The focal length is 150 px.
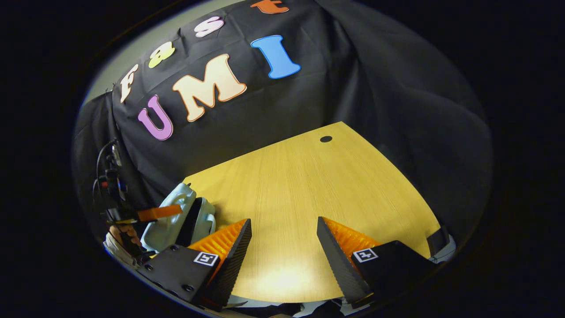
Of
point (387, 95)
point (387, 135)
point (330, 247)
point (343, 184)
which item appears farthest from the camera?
point (387, 135)

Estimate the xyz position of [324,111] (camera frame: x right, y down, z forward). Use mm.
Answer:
(228, -314, 696)

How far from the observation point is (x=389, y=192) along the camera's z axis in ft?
0.921

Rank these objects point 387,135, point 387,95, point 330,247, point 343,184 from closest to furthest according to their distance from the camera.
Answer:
point 330,247 → point 343,184 → point 387,95 → point 387,135

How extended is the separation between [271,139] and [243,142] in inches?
6.28

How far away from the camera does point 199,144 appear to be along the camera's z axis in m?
0.719

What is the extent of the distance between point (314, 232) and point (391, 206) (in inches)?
7.95

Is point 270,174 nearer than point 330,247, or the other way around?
point 330,247

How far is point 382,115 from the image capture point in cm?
65.3

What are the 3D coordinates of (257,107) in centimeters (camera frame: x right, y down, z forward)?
(-12.5, -31.8, 66.2)

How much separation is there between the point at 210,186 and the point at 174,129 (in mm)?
452

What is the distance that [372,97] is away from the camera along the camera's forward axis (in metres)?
0.644

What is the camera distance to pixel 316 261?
8.68 inches

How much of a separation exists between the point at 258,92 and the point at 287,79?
161 mm

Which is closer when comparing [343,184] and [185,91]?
[343,184]

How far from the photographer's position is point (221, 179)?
65.0 cm

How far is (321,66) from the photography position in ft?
1.806

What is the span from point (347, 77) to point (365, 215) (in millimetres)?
763

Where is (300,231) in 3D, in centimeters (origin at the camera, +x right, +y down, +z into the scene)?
(4.4, 18.9, 30.3)

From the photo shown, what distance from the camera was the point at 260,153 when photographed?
2.410 feet

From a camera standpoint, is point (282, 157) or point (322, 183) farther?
point (282, 157)

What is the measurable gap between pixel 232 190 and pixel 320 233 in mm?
488

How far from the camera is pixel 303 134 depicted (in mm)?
745
